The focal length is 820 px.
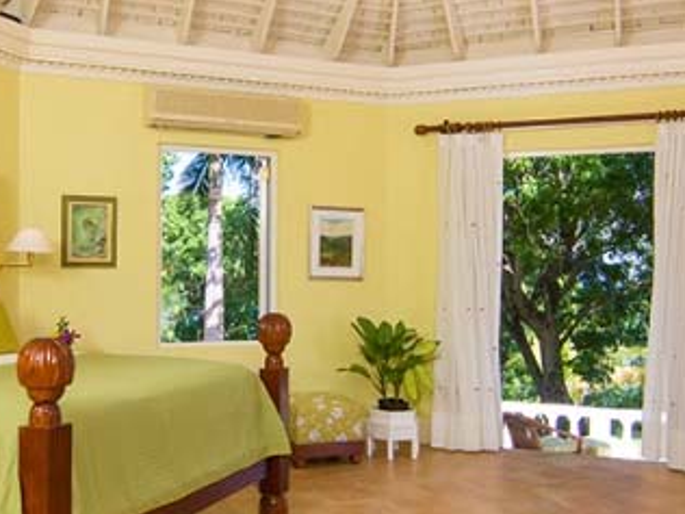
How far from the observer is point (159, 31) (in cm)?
646

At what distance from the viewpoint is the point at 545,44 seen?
268 inches

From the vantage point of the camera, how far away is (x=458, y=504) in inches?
207

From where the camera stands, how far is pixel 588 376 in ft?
29.2

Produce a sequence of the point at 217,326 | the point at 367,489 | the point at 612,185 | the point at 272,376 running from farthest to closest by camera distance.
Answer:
the point at 612,185 > the point at 217,326 > the point at 367,489 > the point at 272,376

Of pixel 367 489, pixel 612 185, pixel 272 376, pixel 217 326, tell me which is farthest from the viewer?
pixel 612 185

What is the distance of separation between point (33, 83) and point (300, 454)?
3.42 metres

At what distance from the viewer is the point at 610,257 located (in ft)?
28.6

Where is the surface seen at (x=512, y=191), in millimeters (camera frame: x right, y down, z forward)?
(1816, -697, 8896)

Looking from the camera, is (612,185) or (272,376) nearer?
(272,376)

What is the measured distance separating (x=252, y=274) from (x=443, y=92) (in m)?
2.24

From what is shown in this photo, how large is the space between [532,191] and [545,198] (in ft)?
0.50

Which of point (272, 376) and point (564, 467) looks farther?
point (564, 467)

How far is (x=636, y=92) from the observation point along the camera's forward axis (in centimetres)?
657

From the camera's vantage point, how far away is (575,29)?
6724mm

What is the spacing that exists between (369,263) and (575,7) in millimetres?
2630

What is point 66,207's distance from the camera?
608 centimetres

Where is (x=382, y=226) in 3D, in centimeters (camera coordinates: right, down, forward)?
(34, -26, 717)

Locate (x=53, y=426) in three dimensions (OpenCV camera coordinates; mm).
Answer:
(-1000, 583, 2781)

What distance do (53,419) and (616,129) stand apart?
17.1ft

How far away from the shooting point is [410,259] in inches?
280

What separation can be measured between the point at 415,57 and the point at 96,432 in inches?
198

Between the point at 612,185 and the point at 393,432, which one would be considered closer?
the point at 393,432
